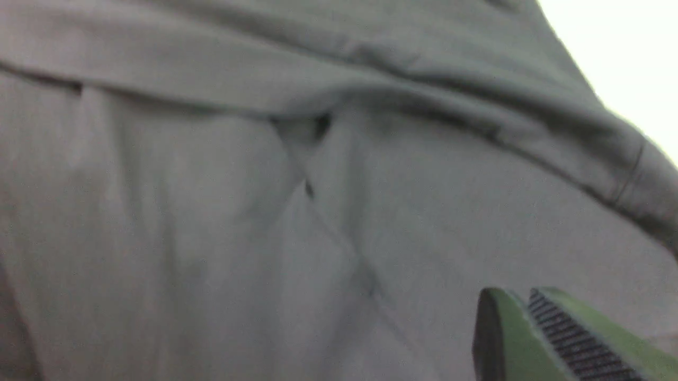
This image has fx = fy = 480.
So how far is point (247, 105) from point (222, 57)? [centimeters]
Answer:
3
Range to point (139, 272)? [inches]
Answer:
11
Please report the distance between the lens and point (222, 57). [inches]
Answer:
12
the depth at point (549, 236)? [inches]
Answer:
13
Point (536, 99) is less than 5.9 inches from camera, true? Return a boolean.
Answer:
False
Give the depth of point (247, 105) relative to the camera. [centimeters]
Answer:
31
